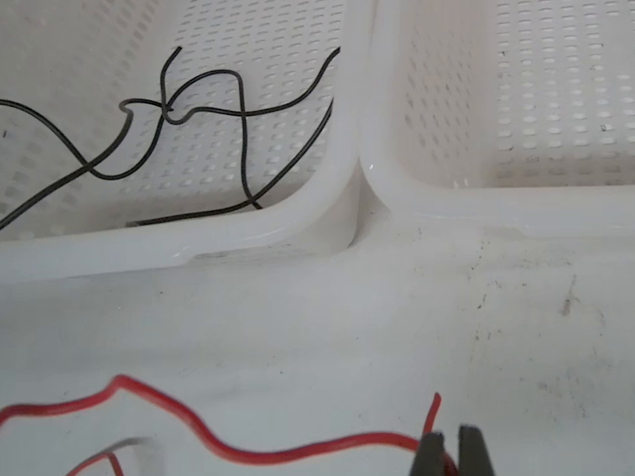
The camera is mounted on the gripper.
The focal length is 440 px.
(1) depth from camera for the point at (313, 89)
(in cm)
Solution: 33.5
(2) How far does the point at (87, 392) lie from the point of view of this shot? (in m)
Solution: 0.310
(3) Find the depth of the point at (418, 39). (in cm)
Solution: 19.7
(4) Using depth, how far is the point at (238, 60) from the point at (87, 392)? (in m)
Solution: 0.237
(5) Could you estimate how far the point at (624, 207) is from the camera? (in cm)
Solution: 11.7
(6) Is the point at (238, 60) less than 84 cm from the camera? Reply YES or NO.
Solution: YES
